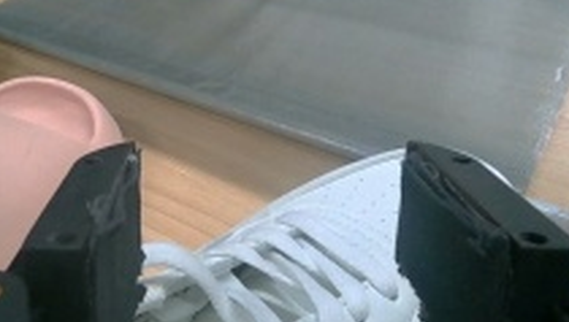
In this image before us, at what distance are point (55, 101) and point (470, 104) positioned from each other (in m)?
0.233

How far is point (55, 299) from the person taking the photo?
70 mm

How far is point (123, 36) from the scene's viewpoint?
42.1cm

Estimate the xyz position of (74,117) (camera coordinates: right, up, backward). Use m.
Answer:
(-0.113, 0.023, -0.306)

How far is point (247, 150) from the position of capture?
1.076 ft

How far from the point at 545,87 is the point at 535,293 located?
1.011ft

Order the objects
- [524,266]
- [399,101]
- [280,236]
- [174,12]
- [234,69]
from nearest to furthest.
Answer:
[524,266] < [280,236] < [399,101] < [234,69] < [174,12]

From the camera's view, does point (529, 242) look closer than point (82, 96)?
Yes

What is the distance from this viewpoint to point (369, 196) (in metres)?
0.219

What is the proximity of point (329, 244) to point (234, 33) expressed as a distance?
0.863 feet

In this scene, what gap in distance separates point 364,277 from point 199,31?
289 mm

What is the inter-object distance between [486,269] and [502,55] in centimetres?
32.9

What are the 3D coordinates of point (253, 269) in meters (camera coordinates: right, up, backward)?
(-0.010, -0.033, -0.180)

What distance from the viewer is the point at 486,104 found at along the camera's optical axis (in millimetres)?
345

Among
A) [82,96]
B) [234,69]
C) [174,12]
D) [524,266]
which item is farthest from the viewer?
[174,12]

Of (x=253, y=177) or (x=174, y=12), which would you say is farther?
(x=174, y=12)

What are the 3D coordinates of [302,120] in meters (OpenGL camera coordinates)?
(0.009, 0.023, -0.341)

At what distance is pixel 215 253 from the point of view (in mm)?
178

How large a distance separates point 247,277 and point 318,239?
2.5cm

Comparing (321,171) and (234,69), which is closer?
(321,171)

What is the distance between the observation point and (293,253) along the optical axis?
179mm

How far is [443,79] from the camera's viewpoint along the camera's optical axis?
0.364m

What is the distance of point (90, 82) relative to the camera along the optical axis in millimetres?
382
